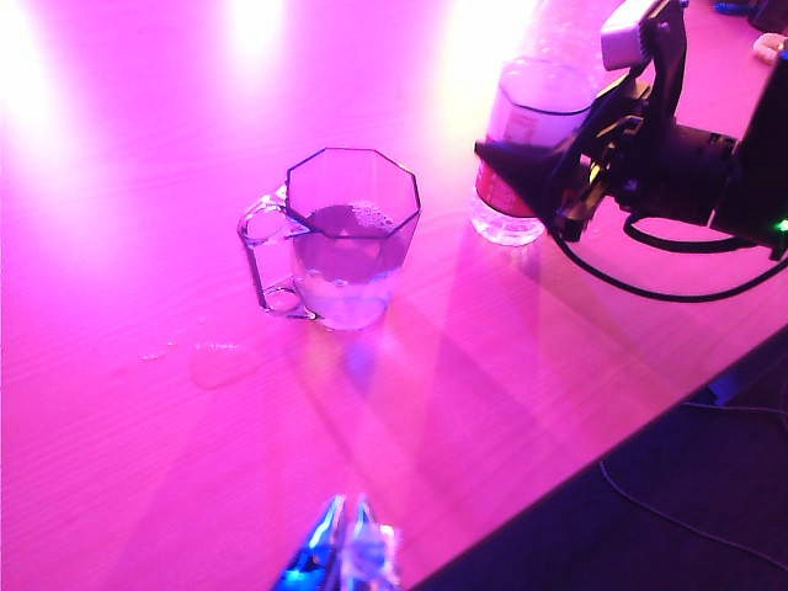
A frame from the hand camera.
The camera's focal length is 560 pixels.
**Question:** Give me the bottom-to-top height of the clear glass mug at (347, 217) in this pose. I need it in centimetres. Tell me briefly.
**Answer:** In this pose, the height of the clear glass mug at (347, 217) is 10 cm.

